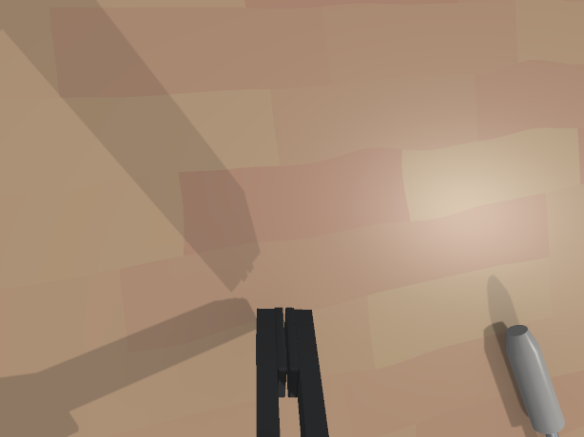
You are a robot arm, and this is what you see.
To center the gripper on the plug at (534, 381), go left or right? Right
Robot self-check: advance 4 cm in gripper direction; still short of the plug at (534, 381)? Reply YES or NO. NO
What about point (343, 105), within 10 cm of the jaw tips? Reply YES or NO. YES
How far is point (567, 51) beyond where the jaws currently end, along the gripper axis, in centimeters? Roughly 8.0 cm
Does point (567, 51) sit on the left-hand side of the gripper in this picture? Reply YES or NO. NO
